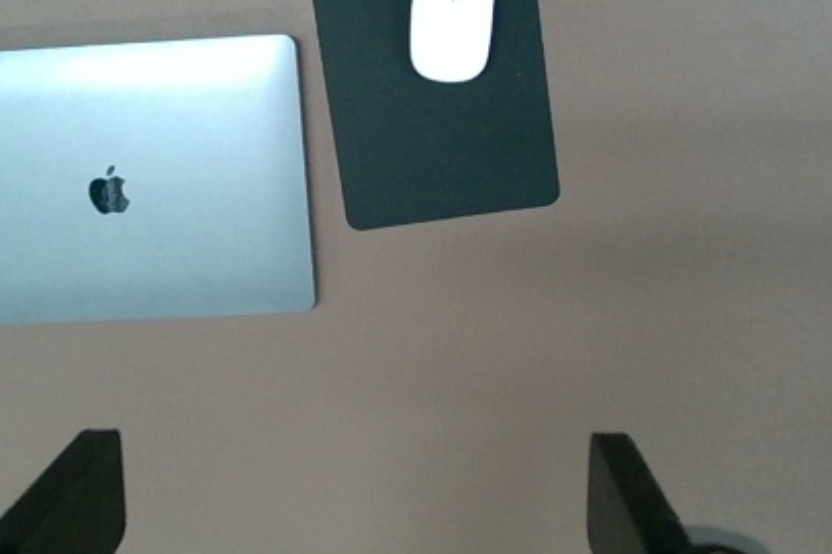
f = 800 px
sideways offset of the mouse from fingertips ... 42 mm to the right
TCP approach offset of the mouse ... 408 mm
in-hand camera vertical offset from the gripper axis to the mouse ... 128 mm up
